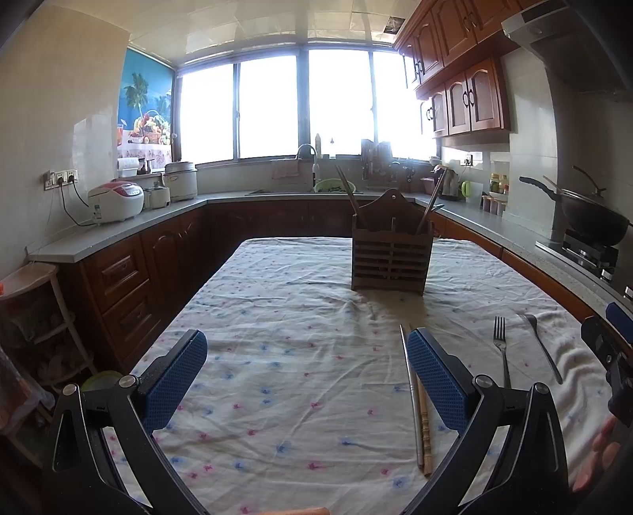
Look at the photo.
> In this picture, how far from the camera is the spot at pixel 506,314?
A: 324mm
B: 157mm
C: 76mm
A
> Straight-line distance, the spot at pixel 492,161 to the spot at pixel 506,314?
A: 707mm
B: 1451mm
B
> camera to the spot at pixel 315,412 distance pls
A: 105mm
B: 209mm
C: 417mm
D: 52mm
B
> From the camera's point of view, is the spot at pixel 492,161 or the spot at pixel 198,133 farther away?
A: the spot at pixel 198,133
B: the spot at pixel 492,161
A
